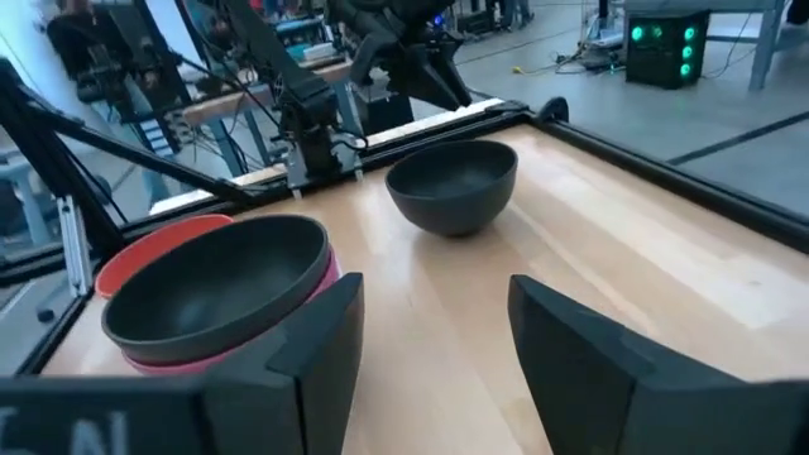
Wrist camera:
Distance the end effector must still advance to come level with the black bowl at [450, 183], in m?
0.418m
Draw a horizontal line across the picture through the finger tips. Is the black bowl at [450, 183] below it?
no
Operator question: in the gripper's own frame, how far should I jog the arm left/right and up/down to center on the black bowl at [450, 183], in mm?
right: 49mm; down: 79mm
